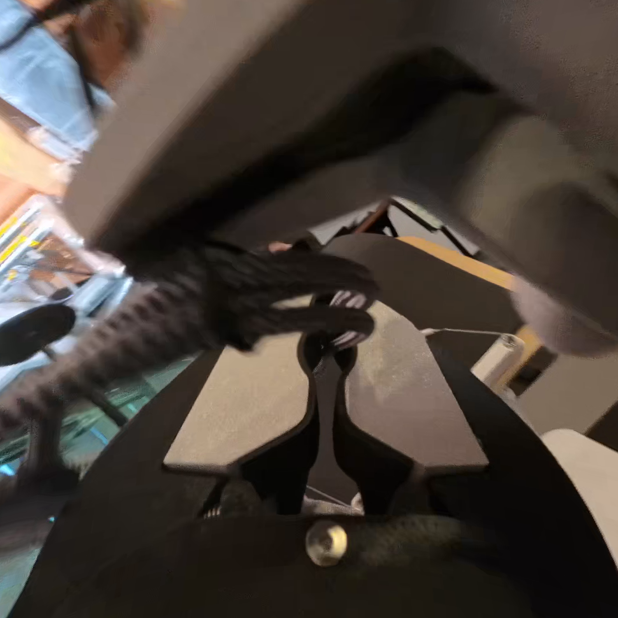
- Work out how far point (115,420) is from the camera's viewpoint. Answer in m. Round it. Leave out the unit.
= 1.6
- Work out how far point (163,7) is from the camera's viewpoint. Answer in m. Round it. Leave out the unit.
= 2.6
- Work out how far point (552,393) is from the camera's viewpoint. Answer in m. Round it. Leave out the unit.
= 0.4
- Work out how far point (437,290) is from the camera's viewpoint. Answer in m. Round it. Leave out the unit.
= 0.4
